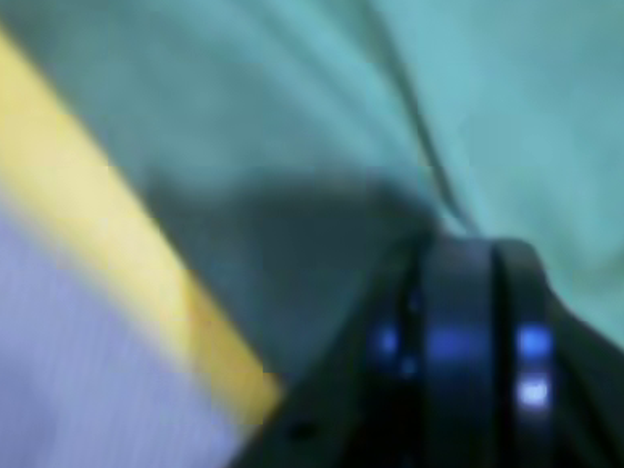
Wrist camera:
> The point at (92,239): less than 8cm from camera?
No
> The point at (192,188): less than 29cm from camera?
Yes
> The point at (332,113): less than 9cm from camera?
No
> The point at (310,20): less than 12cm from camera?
No
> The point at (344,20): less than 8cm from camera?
No
